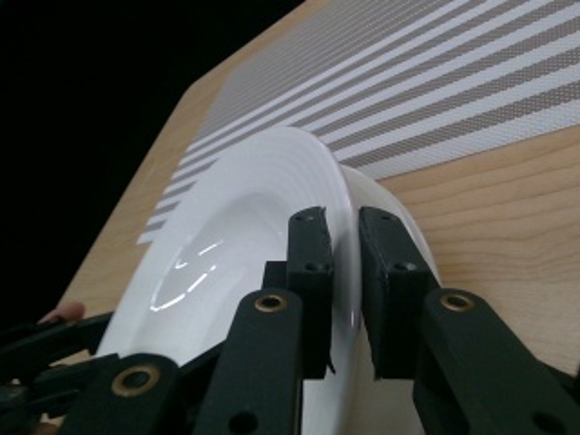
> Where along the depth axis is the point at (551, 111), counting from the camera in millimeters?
169mm
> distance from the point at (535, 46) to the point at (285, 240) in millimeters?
162mm
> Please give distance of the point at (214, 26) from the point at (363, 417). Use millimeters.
1589mm
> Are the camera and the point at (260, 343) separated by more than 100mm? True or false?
false
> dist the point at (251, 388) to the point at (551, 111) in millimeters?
182mm
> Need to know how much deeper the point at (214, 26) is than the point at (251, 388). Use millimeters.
1402mm
